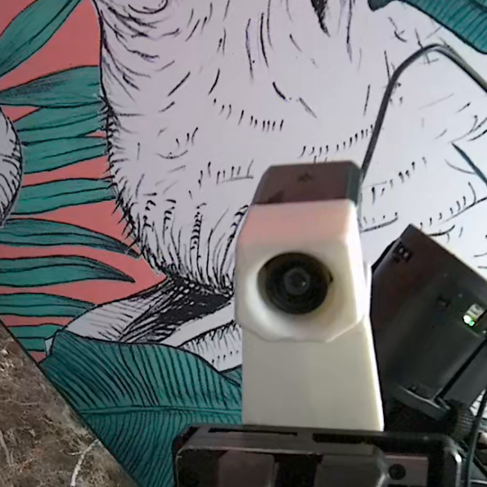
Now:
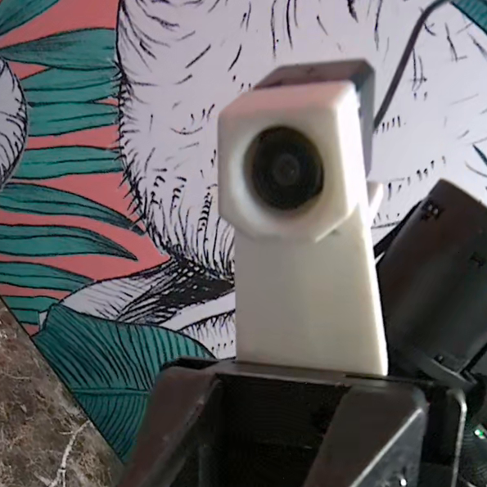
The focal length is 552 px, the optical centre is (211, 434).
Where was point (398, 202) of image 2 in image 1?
[382, 205]
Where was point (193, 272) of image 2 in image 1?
[189, 289]
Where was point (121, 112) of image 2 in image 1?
[110, 143]
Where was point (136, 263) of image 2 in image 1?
[133, 284]
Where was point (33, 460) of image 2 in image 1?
[43, 481]
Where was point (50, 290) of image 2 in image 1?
[53, 317]
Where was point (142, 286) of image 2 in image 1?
[141, 306]
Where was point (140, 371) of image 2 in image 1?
[145, 388]
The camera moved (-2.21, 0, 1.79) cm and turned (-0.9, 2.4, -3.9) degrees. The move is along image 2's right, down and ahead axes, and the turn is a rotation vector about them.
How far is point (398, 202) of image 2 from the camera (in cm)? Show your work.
Same point in image 1: (382, 205)
Lens distortion: small, but non-square pixels can throw off triangulation
Estimated depth ≈ 60.8 cm
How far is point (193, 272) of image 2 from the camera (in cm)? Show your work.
Same point in image 1: (189, 289)
Lens distortion: small, but non-square pixels can throw off triangulation
Estimated depth ≈ 65.8 cm
